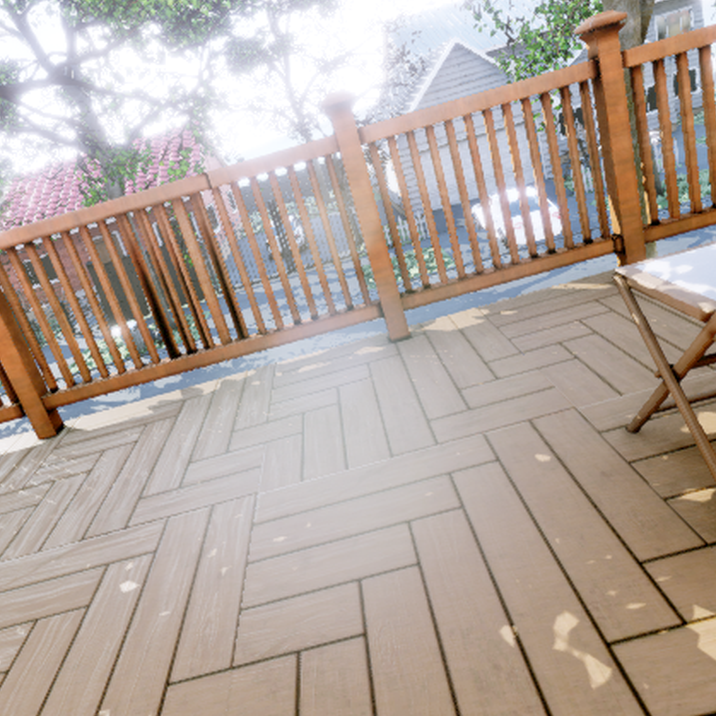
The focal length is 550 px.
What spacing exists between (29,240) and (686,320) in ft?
8.49

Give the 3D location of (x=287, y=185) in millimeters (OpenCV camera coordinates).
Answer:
(-5529, -13599, 40953)

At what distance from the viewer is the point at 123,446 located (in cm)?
227

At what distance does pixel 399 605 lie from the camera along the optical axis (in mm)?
1255

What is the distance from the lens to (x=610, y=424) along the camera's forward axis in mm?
1609

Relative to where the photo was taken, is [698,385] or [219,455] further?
[219,455]

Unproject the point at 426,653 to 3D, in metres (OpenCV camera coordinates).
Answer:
(0.13, 0.55, 1.14)

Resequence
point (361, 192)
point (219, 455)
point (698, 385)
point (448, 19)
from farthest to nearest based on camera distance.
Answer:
point (448, 19), point (361, 192), point (219, 455), point (698, 385)

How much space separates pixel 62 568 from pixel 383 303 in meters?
1.51

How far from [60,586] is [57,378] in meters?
17.7

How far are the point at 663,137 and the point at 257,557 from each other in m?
2.28

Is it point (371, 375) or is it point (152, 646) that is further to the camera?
point (371, 375)

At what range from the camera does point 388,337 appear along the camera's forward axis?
2.58 metres

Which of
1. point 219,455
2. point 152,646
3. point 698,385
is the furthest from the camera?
point 219,455

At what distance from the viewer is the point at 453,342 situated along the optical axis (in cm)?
235

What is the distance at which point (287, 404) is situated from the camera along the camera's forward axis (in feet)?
7.32

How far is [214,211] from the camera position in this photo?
26.9 m

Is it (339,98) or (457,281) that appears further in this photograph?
(457,281)

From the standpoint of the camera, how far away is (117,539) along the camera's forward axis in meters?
1.72

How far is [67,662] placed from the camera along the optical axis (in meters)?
1.34

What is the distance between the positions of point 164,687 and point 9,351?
177 centimetres

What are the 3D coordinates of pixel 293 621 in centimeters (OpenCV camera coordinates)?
(-15, 56, 129)

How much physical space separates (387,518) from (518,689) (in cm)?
52
